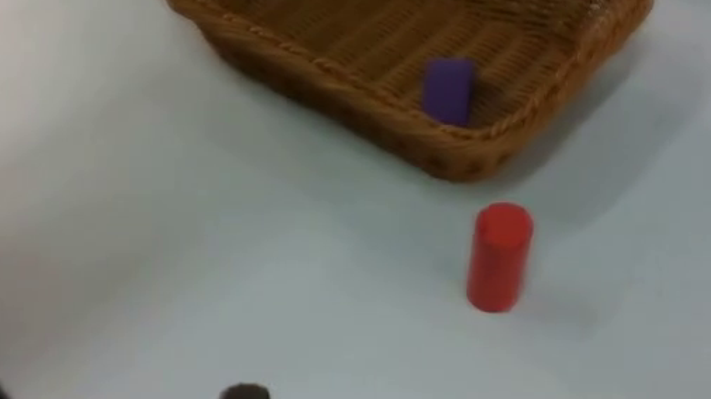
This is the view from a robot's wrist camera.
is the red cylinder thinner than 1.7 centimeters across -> no
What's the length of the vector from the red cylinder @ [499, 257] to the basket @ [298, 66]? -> 17.7 centimeters
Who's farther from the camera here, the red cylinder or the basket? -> the basket
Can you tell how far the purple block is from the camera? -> 53.2 centimeters
